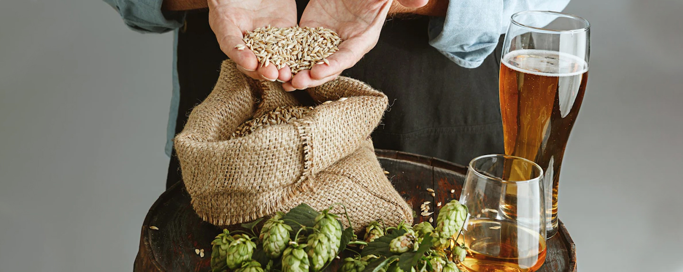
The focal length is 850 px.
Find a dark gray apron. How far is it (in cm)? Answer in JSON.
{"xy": [393, 70], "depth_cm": 111.7}
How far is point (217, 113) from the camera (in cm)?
87.4
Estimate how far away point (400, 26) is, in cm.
109.8
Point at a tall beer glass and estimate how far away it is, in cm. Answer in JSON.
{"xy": [542, 91], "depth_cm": 82.5}
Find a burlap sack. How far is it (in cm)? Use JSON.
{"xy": [285, 152], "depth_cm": 79.0}
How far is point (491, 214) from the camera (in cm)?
76.2
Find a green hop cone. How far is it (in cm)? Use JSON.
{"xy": [330, 230], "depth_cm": 71.3}
